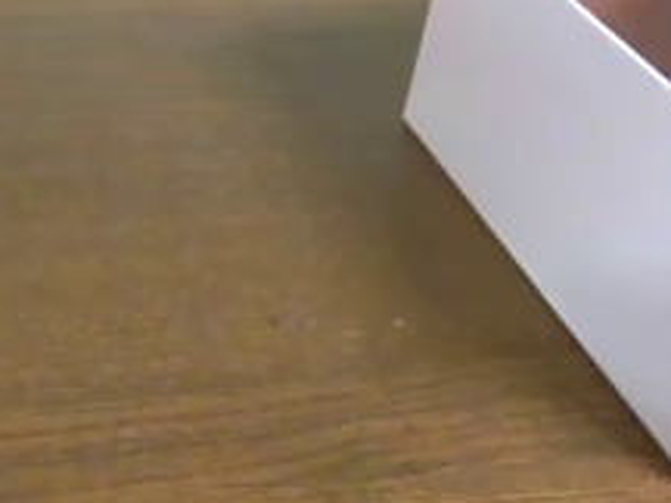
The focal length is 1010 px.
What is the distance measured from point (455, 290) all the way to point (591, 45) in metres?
0.09

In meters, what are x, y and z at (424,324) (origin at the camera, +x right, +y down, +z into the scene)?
(0.027, 0.024, 0.345)

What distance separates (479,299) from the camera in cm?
35.9

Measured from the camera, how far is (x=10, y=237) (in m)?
0.34

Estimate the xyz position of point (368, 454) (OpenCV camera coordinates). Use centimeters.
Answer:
(0.8, 5.9, 30.0)

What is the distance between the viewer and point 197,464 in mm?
286

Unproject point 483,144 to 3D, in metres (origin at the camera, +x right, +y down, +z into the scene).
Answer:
(0.051, -0.039, 0.382)

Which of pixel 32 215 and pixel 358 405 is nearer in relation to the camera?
pixel 358 405

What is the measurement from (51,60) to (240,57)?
85 mm

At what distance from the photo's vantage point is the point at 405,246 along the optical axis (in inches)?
14.70

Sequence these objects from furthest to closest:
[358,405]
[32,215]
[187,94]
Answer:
1. [187,94]
2. [32,215]
3. [358,405]

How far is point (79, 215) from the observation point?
0.36 meters

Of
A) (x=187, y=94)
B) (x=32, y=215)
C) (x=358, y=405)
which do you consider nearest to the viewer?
(x=358, y=405)

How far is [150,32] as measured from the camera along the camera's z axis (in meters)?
0.46

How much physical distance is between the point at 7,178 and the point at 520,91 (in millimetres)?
186

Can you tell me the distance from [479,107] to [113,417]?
0.18 m

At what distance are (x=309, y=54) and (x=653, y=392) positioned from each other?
8.85 inches

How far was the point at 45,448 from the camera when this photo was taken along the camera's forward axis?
28.0 centimetres

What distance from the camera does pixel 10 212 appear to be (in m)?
0.35

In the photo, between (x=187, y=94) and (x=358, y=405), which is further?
(x=187, y=94)

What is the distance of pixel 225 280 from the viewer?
1.134 feet

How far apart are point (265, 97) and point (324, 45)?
54 millimetres
